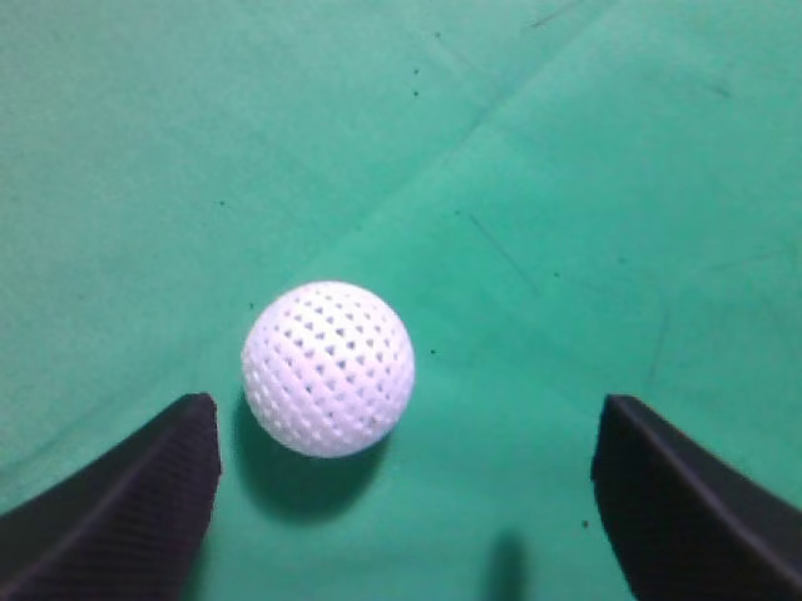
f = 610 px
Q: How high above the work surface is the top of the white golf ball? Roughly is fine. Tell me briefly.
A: It reaches 0.04 m.
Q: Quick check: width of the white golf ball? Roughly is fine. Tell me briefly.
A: Around 0.04 m, I'd say.
